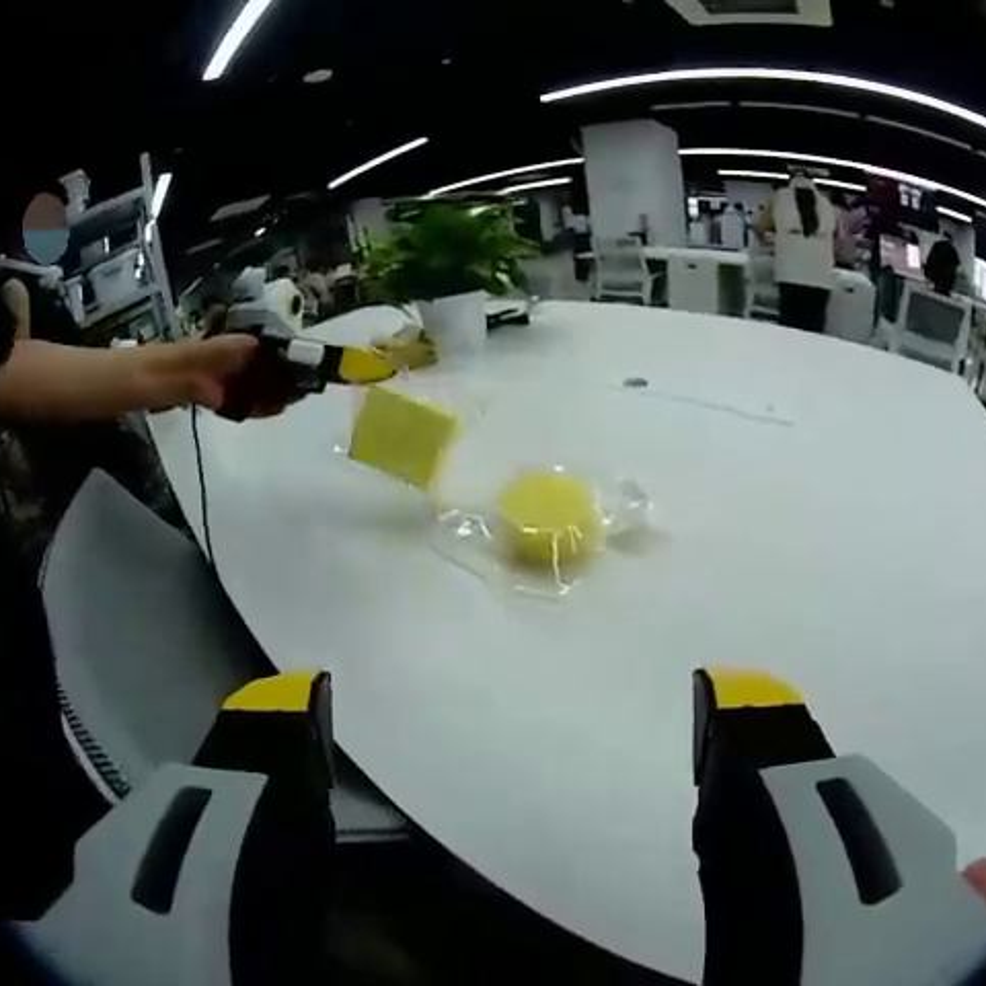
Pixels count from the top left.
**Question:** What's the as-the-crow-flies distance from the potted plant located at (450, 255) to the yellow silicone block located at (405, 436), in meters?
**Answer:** Approx. 0.571 meters.

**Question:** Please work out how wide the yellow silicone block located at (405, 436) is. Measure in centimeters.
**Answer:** Approx. 8.2 centimeters.

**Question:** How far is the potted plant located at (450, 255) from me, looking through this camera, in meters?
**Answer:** Approx. 0.763 meters.

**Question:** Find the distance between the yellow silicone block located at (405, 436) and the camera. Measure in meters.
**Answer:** Approx. 0.366 meters.

